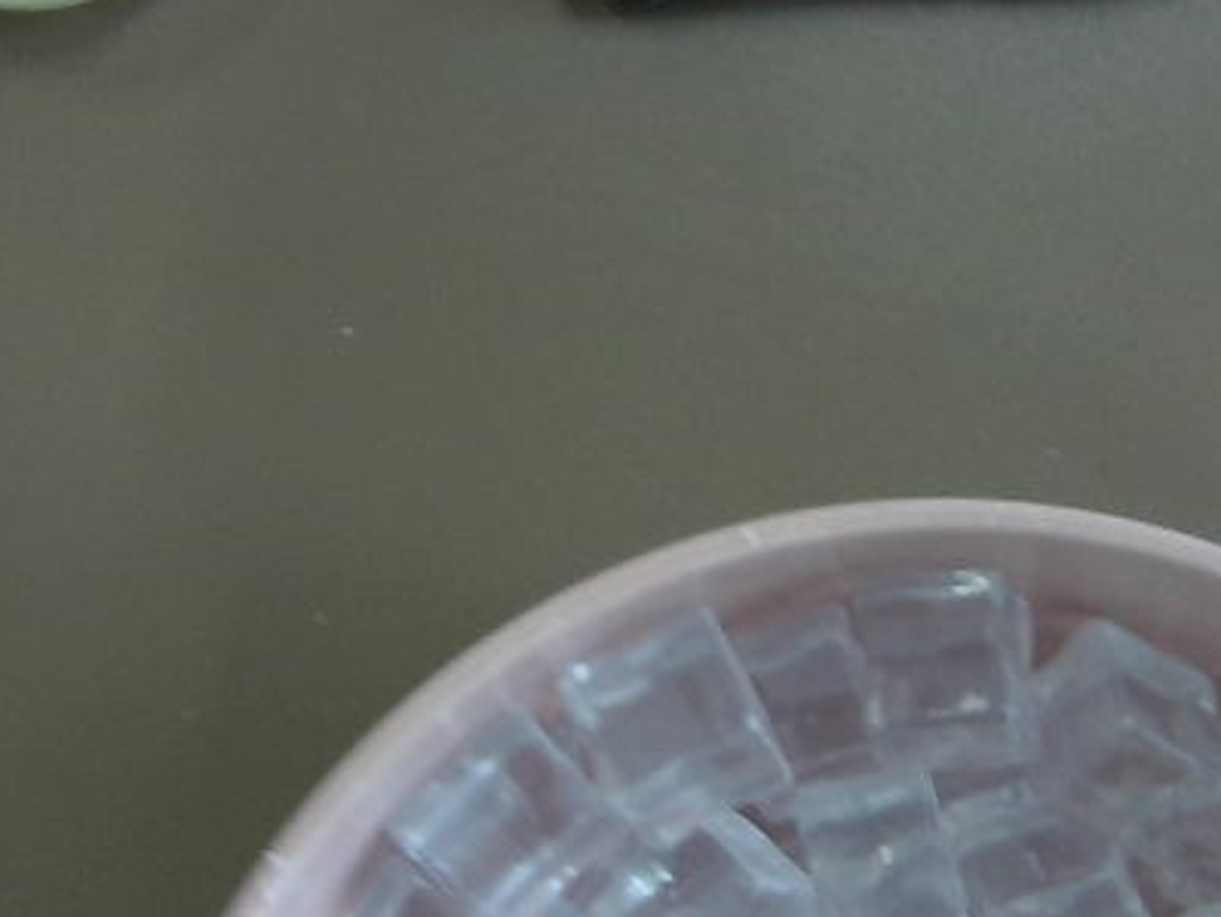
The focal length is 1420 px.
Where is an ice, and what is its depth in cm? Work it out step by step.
Location: (670, 722)
Opposite edges: (589, 765), (753, 695)
Apparent size = √((753 − 589)² + (765 − 695)²) = 178 px
Real size ≈ 2.5 cm
Depth = focal length × real size / apparent size = 1420 × 2.5 / 178 = 19.9 cm
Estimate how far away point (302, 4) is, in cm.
27.7
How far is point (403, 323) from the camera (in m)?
0.271
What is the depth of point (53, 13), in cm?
27.6
